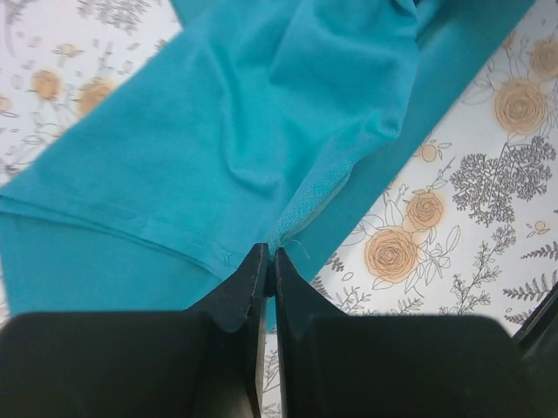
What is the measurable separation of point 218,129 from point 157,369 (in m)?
0.222

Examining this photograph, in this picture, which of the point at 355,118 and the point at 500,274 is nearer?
the point at 355,118

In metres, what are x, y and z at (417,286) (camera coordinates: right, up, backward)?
(0.108, -0.055, -0.253)

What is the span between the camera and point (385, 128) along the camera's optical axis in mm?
204

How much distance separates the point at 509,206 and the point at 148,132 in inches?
10.62

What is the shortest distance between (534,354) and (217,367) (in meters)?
0.311

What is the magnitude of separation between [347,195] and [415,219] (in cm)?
5.6

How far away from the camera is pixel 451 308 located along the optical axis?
10.02 inches

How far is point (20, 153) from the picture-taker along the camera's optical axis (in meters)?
0.241

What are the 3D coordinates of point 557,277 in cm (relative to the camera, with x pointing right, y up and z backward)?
(21.7, -5.0, -25.7)

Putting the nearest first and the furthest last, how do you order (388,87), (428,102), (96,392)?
(96,392), (388,87), (428,102)

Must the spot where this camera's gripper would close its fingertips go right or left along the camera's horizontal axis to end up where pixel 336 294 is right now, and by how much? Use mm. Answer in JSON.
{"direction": "right", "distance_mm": 48}

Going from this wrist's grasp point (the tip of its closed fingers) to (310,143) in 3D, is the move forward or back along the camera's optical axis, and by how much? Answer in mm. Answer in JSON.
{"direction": "forward", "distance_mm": 86}

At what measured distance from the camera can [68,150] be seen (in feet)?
0.768

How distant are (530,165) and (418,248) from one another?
0.107 meters

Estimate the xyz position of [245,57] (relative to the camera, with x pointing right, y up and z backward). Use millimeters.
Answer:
(-18, 106, -234)

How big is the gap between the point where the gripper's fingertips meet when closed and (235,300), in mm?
64

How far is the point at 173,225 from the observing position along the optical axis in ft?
0.787

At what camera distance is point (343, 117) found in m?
0.235

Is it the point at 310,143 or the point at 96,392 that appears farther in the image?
the point at 310,143

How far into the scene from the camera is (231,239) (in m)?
0.238

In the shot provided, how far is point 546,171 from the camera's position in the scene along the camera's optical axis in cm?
25.5

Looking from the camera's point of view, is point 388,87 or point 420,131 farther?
point 420,131

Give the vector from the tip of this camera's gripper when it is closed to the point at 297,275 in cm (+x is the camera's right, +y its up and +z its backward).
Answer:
(0.9, -0.2, 4.3)

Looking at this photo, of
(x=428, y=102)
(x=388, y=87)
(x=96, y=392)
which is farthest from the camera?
(x=428, y=102)

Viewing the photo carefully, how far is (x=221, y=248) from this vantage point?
0.783ft

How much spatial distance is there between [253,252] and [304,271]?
11.9 centimetres
